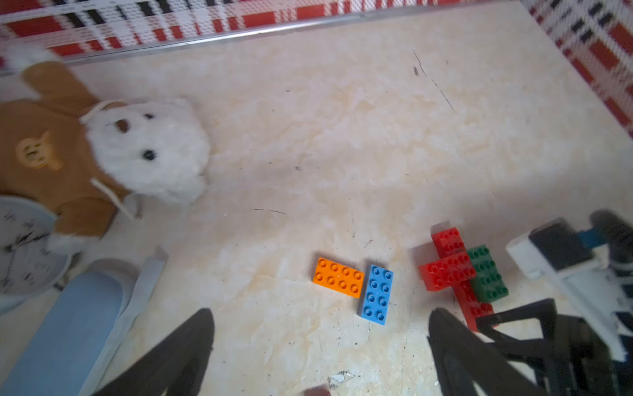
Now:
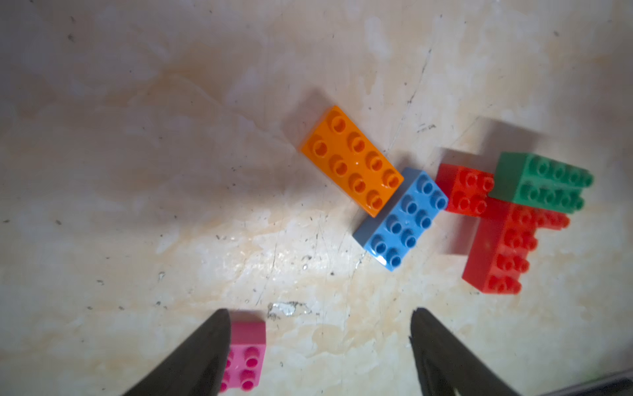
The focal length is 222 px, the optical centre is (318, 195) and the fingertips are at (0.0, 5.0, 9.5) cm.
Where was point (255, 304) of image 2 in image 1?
[320, 380]
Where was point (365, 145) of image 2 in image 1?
[338, 267]
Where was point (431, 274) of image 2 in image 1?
[419, 320]
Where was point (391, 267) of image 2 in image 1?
[381, 322]
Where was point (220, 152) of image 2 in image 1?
[280, 298]
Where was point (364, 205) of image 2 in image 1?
[351, 294]
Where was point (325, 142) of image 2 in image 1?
[321, 273]
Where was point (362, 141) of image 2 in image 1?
[336, 265]
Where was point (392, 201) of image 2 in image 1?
[364, 285]
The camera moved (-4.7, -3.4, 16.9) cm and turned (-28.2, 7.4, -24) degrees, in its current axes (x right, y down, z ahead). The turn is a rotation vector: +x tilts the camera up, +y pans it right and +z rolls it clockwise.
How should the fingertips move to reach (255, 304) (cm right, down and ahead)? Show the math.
Same point in image 1: (320, 380)
Lens distortion: small, but non-square pixels can throw off triangulation
Depth by eye ~ 15.8 cm
Right of the camera ~ -4.5 cm
Down from the camera ~ 7.2 cm
Offset = (right, down, depth) - fingertips = (-4.5, 7.2, 15.8) - (0.0, 5.0, 9.5) = (-4.5, 2.2, 6.3) cm
Between the fingers? no
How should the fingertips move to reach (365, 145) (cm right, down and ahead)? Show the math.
Same point in image 1: (338, 267)
Lens distortion: small
Corrected for the turn = (338, 267) rotated by (28.2, -7.4, 24) degrees = (302, 154)
Disparity in x = 302 - 365 = -63 px
Pixels from centre = 302 - 318 = -16 px
Depth = (focal length * move right - pixels from centre * move ahead) / disparity = (222 * (-4.7) - (-16) * 16.9) / (-63) = (-1043.4 - (-270.4)) / (-63) = -773 / (-63) = 12.3 cm
Right of the camera ~ 2.5 cm
Down from the camera ~ -2.6 cm
Offset = (right, down, depth) - fingertips = (2.5, -2.6, 12.3) - (0.0, 5.0, 9.5) = (2.5, -7.6, 2.8) cm
Between the fingers? no
